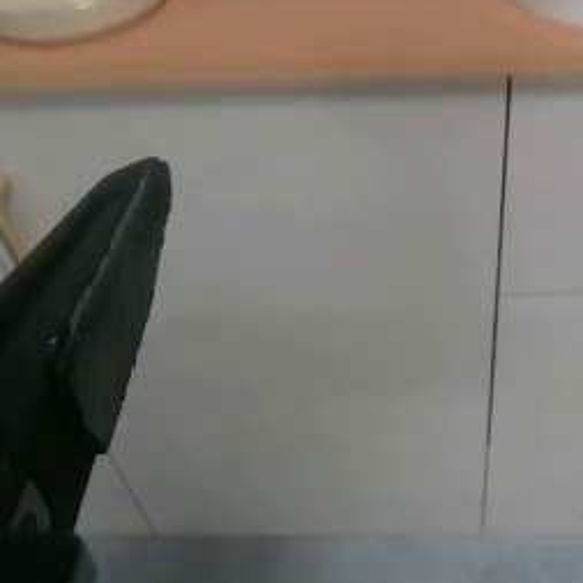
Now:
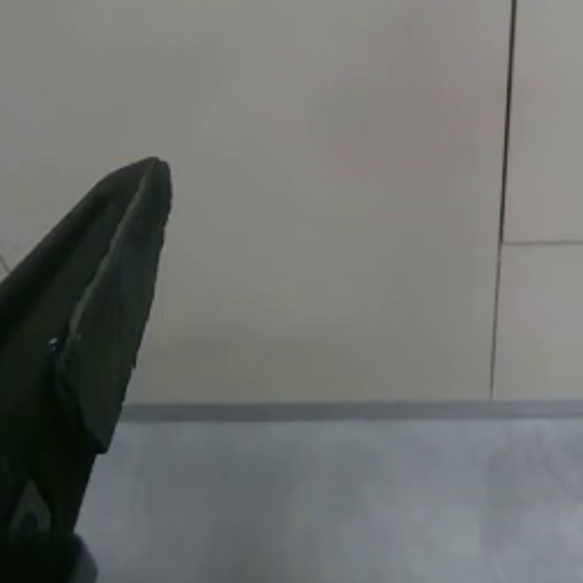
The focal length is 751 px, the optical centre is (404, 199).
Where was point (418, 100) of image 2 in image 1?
[428, 362]
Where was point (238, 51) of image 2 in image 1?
[299, 335]
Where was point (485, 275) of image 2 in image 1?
[478, 457]
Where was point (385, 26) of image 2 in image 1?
[405, 325]
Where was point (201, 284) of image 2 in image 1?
[259, 457]
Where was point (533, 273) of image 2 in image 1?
[515, 456]
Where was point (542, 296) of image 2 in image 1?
[522, 469]
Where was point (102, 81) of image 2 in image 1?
[198, 348]
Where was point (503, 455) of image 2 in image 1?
[494, 567]
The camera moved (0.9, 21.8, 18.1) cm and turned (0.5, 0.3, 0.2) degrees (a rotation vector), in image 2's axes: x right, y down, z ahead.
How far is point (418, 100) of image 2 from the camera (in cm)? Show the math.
Same point in image 1: (428, 362)
Lens distortion: small
Without the rotation = (428, 362) rotated by (-0.5, -0.3, -0.2) degrees = (425, 369)
Shift in y = 369 − 100 = 269 px
Pixels from centre = 369 − 199 = 170 px
Depth = (focal length × move down − pixels from centre × move ahead) / shift = (751 × 21.8 − 170 × 18.1) / 269 = (16371.8 − 3077) / 269 = 13294.8 / 269 = 49.4 cm
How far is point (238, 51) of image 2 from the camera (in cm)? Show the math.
Same point in image 1: (299, 335)
Lens distortion: small
Without the rotation = (299, 335) rotated by (-0.5, -0.3, -0.2) degrees = (295, 342)
Shift in y = 342 − 51 = 291 px
Pixels from centre = 342 − 199 = 143 px
Depth = (focal length × move down − pixels from centre × move ahead) / shift = (751 × 21.8 − 143 × 18.1) / 291 = (16371.8 − 2588.3) / 291 = 13783.5 / 291 = 47.4 cm
